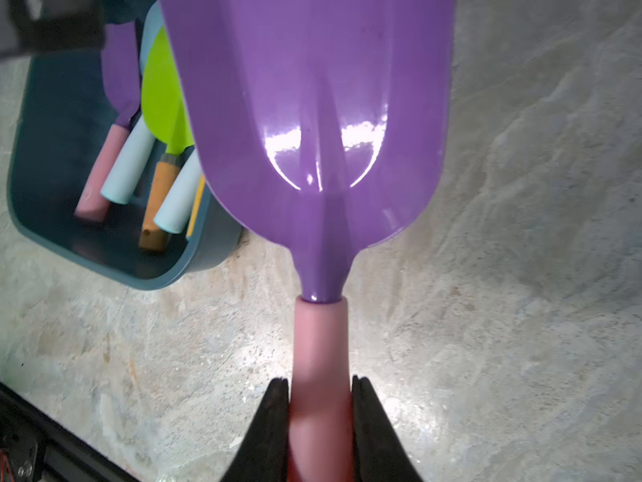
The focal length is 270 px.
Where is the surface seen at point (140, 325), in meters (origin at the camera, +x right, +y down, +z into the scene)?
(-0.191, 0.082, 0.280)

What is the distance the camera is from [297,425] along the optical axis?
7.4 centimetres

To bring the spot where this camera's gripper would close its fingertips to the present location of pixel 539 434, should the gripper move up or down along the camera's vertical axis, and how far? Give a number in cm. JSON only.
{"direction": "down", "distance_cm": 6.2}

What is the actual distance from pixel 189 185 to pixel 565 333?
0.289 metres

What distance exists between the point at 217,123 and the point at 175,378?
262 mm

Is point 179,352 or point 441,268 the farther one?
point 179,352

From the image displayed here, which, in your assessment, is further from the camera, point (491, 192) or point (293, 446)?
point (491, 192)

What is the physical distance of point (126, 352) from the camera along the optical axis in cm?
28.5

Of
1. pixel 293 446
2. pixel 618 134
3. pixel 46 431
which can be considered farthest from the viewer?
pixel 46 431

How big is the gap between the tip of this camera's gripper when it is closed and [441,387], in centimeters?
13.4

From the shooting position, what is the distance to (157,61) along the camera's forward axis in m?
0.247

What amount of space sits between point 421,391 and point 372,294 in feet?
0.229

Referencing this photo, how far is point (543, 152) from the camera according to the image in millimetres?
178

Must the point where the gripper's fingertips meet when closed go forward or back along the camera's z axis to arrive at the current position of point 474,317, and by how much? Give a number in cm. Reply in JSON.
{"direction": "forward", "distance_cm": 9.0}

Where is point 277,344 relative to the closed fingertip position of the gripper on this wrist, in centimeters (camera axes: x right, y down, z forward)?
(-3.5, 3.1, 13.3)

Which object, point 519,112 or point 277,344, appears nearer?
point 519,112

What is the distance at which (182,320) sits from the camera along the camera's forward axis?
262 millimetres

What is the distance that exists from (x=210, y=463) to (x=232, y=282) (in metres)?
0.156

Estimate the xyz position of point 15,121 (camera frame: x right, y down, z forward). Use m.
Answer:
(-0.433, -0.158, 0.367)

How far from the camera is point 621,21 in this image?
0.169m

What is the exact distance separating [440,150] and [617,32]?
0.634ft

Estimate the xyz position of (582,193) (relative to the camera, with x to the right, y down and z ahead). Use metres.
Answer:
(0.161, -0.028, 0.171)

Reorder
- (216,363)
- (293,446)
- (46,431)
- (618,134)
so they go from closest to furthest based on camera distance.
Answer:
(293,446)
(618,134)
(216,363)
(46,431)

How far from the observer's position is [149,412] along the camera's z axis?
10.68 inches

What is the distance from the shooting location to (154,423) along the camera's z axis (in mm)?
268

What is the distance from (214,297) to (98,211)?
155 mm

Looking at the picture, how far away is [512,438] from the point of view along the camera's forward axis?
6.95 inches
